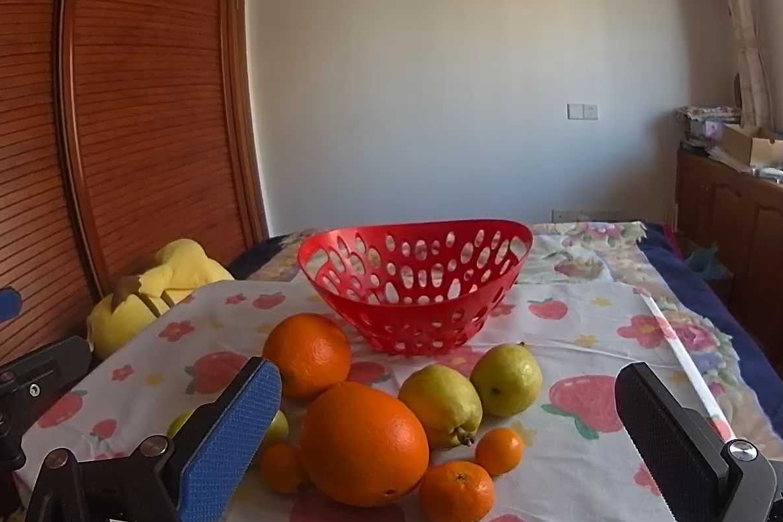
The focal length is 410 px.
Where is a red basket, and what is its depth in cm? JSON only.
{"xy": [417, 287], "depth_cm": 51.9}
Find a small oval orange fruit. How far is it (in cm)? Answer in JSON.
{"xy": [457, 495], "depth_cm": 20.3}
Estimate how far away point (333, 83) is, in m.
2.141
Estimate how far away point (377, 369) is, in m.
0.384
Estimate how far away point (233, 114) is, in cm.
125.8
